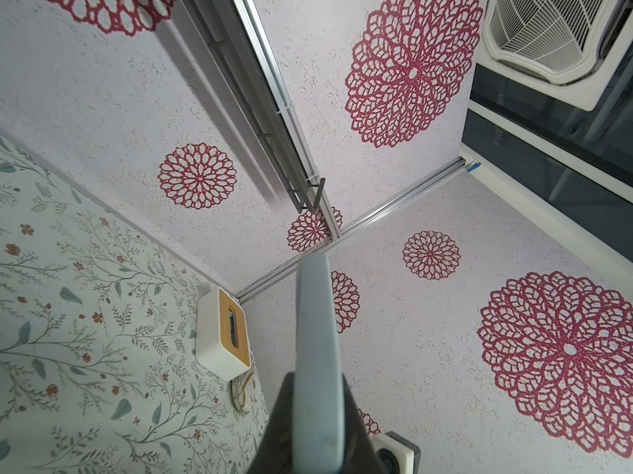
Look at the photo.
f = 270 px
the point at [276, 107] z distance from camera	553 mm
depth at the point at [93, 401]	326 mm
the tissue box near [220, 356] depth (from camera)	558 mm
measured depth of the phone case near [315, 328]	76 mm
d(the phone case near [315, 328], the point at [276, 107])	558 mm
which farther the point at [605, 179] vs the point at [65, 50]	the point at [605, 179]
